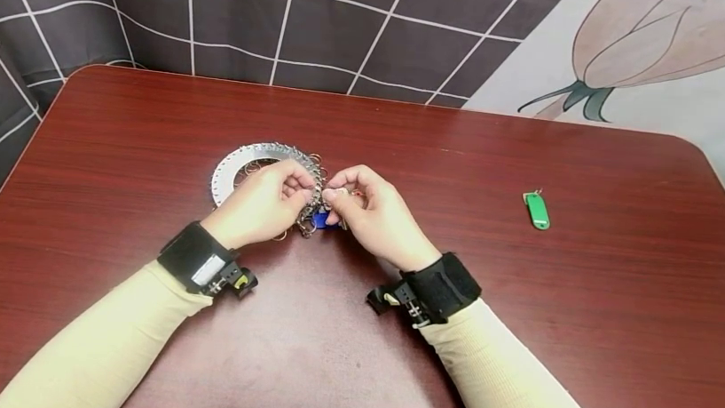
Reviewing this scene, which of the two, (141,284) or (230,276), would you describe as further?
(230,276)

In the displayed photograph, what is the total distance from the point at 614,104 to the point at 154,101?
0.686 m

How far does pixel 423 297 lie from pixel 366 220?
0.098 m

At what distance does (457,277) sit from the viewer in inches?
16.94

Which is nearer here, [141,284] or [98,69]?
[141,284]

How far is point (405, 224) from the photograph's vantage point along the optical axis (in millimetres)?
452

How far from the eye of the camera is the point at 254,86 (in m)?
0.628

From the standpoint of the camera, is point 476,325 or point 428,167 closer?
point 476,325

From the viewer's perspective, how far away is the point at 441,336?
44.2 cm

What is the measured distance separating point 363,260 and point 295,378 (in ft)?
0.539

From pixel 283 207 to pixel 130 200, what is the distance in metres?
0.214

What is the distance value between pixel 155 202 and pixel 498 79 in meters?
0.512

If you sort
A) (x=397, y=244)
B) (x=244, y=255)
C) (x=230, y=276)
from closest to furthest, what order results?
1. (x=230, y=276)
2. (x=397, y=244)
3. (x=244, y=255)

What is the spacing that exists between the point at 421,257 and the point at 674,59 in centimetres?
45.6

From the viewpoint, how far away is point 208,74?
0.604 metres

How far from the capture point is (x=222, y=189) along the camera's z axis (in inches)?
19.82

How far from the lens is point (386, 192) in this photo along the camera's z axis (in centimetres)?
45.7

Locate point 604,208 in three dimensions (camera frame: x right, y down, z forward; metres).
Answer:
(0.326, 0.003, 0.645)

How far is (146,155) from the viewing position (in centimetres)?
51.8

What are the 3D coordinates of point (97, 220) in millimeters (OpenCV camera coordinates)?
(-317, 25, 460)

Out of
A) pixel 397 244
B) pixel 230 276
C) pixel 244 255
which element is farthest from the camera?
pixel 244 255

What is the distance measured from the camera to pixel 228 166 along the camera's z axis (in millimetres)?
519

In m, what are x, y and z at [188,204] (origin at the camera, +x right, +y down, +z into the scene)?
(-0.219, 0.003, 0.502)
